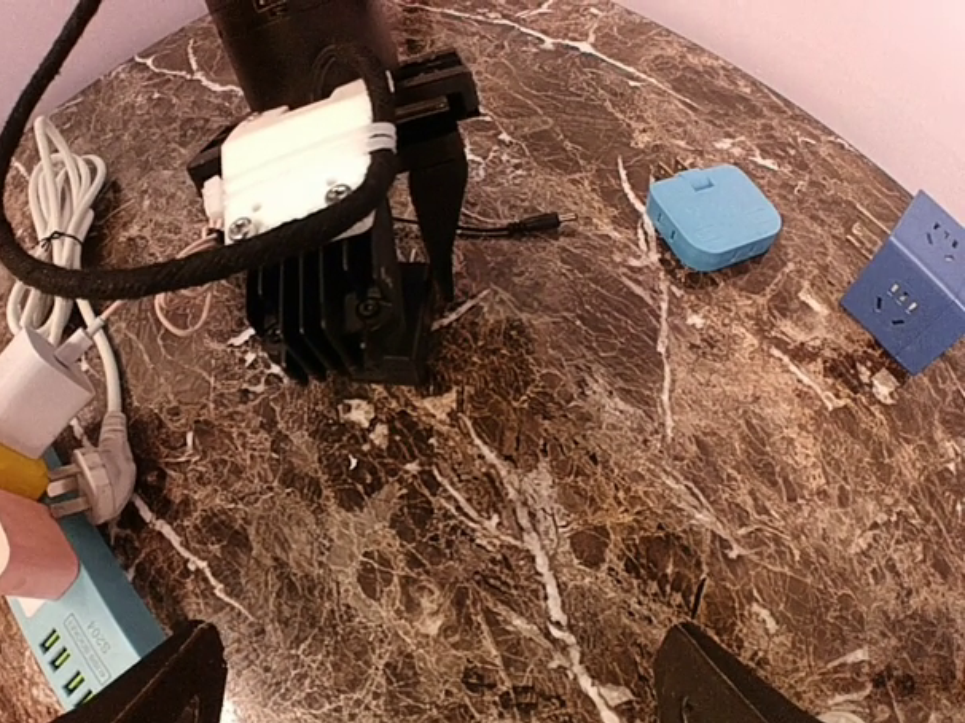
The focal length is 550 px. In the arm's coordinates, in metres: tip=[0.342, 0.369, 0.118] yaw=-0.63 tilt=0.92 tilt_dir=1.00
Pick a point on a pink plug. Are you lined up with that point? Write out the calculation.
Pink plug: pixel (15, 550)
Spot straight below the gripper: (467, 650)
Gap right in the picture ≈ -0.155 m
Gap up in the picture ≈ 0.018 m
Picture right, in the arm's axes = (cos(yaw), sin(yaw)) = (cos(-0.63), sin(-0.63)) = (0.808, -0.589)
Picture up, in the arm's axes = (-sin(yaw), cos(yaw)) = (0.589, 0.808)
Move = gap right * picture right + gap up * picture up = -0.155 * (0.808, -0.589) + 0.018 * (0.589, 0.808) = (-0.115, 0.106) m
Target = tip + move = (0.342, 0.369) + (-0.115, 0.106) = (0.227, 0.475) m
Length of the move = sqrt((-0.115)^2 + 0.106^2) = 0.156 m
Lined up (within 0.02 m)? 0.156 >= 0.02, so no
